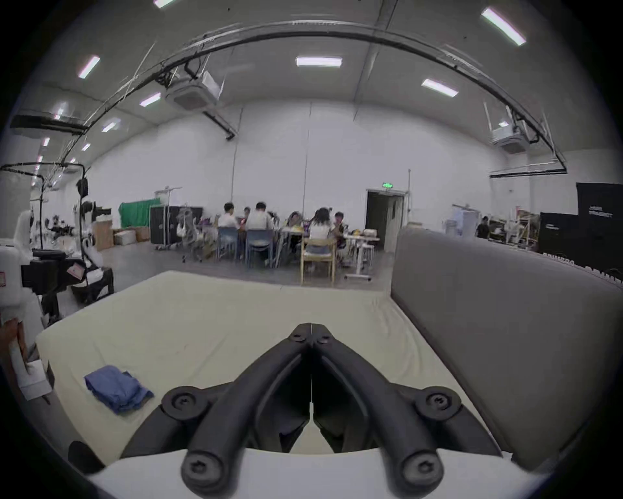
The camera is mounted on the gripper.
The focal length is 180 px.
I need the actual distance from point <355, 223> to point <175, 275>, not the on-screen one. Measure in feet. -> 18.2 feet
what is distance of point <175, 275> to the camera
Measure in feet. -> 4.4 feet
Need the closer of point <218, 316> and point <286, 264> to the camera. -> point <218, 316>
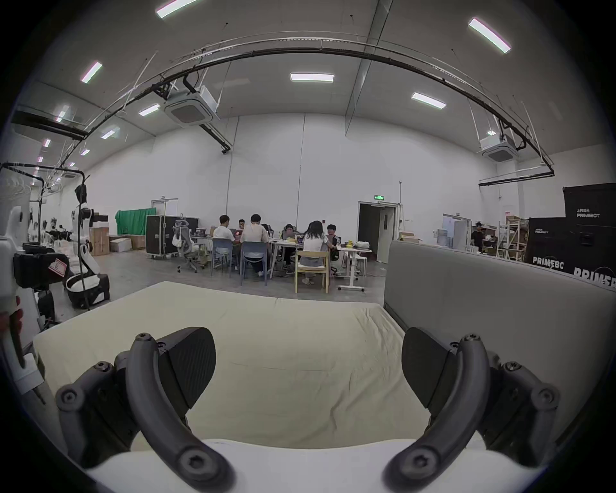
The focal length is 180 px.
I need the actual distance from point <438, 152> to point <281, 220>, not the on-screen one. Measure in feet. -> 23.4 feet
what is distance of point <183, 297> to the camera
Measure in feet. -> 3.8 feet
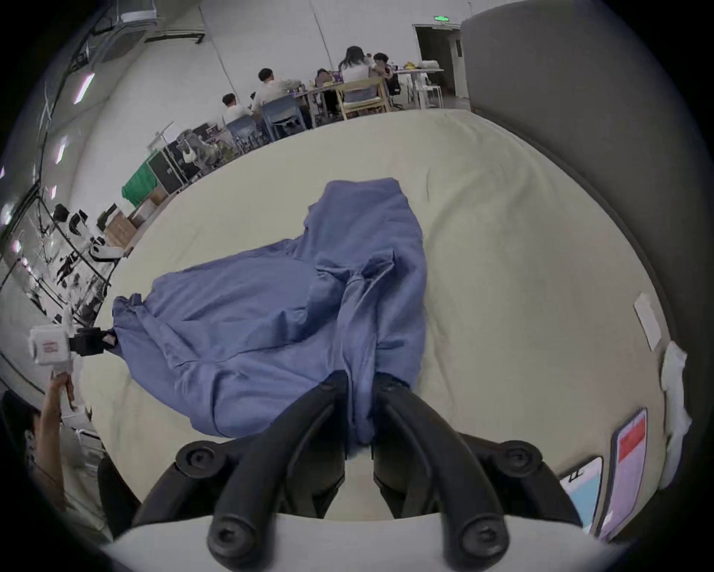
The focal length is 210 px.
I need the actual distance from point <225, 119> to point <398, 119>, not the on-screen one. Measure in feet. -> 10.4 feet
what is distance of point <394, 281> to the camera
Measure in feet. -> 0.6 feet
